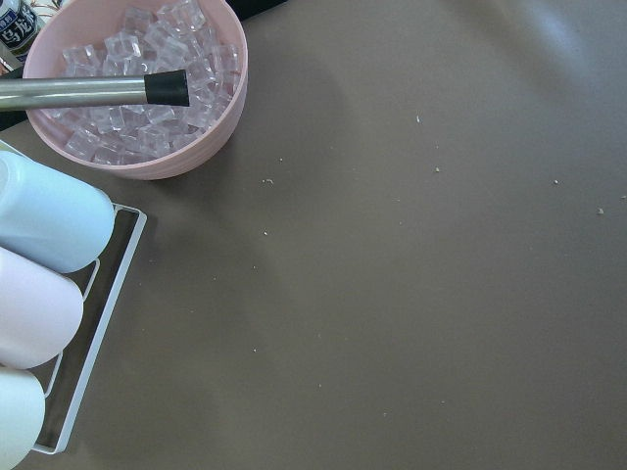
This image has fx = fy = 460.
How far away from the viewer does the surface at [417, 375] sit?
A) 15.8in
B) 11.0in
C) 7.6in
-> A
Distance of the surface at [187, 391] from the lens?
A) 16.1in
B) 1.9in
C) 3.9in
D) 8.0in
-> A
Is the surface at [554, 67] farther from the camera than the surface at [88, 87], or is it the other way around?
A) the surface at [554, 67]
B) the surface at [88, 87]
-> A
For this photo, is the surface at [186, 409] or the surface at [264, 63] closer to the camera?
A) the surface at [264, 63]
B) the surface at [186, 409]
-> B
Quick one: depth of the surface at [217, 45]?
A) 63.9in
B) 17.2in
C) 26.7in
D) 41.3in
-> B
